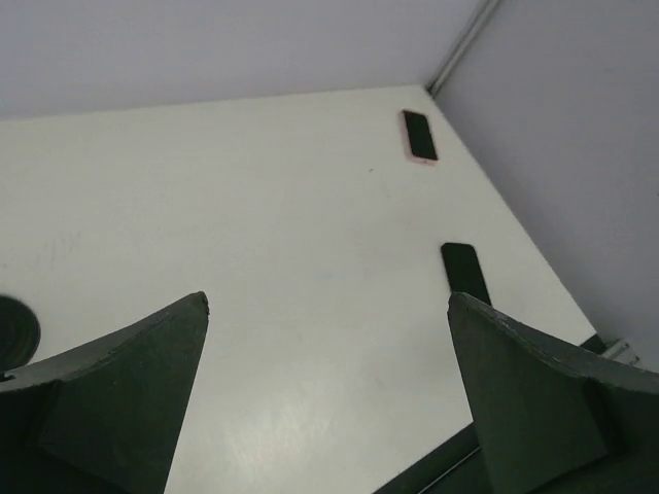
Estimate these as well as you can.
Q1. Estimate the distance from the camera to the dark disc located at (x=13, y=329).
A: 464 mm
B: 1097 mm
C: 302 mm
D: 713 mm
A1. A

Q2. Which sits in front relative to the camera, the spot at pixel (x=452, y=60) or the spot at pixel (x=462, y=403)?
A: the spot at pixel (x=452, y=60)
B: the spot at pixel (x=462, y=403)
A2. B

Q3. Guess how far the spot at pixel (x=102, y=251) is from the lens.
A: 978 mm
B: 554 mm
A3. B

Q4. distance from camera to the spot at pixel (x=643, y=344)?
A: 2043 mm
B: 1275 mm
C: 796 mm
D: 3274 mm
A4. C

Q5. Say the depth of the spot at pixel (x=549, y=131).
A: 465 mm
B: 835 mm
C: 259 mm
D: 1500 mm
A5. B

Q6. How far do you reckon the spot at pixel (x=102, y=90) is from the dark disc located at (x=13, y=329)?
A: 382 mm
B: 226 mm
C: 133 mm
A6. A

